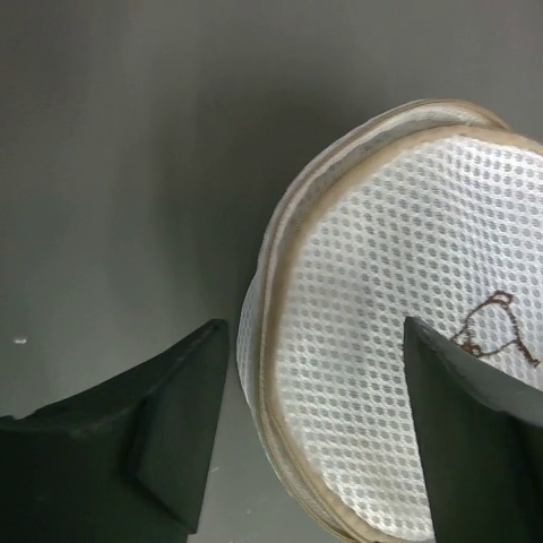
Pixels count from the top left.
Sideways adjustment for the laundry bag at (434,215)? right 4.4 centimetres
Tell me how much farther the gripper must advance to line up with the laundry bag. 4.0 centimetres
